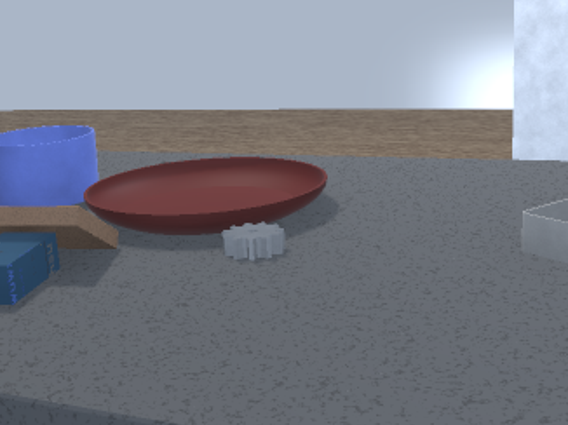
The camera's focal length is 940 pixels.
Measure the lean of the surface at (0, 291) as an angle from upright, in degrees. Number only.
1
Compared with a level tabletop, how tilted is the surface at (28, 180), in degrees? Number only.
87
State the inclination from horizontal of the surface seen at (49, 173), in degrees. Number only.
88
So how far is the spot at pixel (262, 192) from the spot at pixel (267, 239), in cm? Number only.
21.7
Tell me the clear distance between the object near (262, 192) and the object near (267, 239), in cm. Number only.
1.0
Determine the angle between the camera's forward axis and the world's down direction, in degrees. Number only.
75
